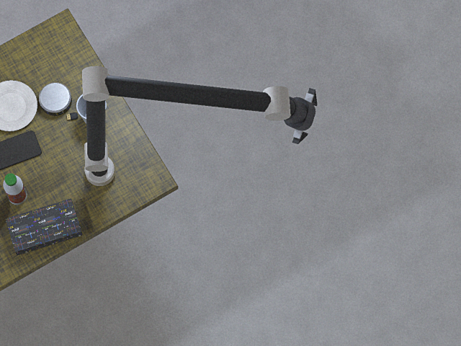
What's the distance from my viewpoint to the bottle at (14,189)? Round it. Depth: 4.4 meters.
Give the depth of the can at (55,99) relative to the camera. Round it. I'd estimate 4.5 meters.
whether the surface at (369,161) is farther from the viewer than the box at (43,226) Yes.
